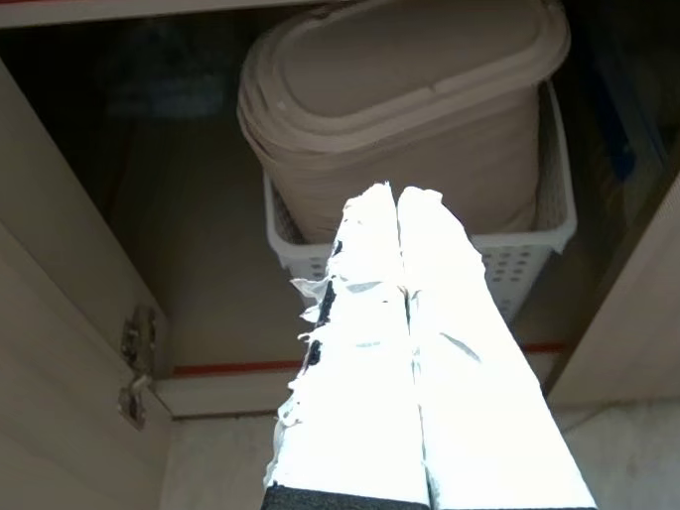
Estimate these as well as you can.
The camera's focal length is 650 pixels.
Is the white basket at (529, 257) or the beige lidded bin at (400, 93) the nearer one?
the beige lidded bin

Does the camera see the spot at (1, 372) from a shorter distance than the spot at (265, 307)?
yes

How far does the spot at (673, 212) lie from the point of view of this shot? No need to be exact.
approximately 0.38m

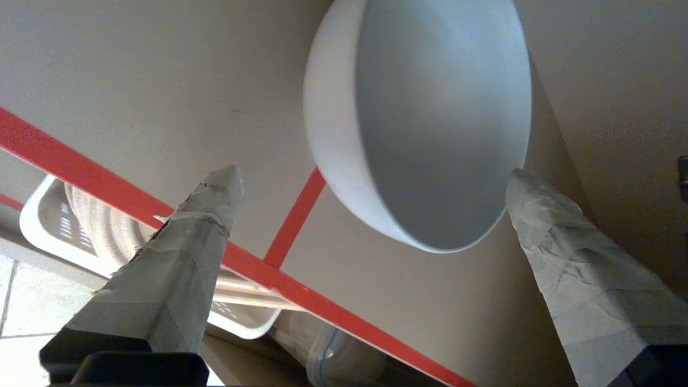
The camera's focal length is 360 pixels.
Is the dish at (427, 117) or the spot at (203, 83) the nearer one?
the spot at (203, 83)

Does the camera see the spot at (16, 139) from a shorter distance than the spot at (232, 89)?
yes

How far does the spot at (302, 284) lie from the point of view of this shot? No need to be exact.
approximately 0.17m

